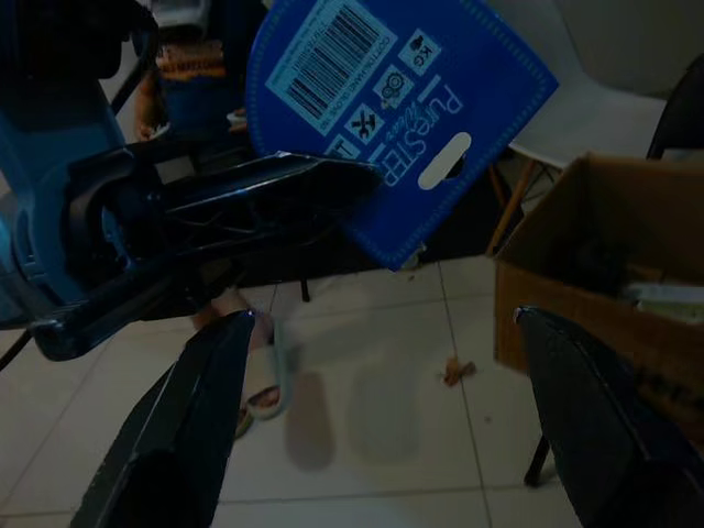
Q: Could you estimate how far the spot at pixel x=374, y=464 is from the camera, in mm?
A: 833 millimetres
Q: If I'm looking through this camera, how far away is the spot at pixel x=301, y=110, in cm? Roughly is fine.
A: 14 centimetres
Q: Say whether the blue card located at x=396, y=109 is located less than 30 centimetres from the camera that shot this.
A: yes
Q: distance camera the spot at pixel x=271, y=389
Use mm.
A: 842 millimetres
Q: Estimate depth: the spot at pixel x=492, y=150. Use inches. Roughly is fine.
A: 6 inches
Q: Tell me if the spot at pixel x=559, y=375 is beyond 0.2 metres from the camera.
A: no
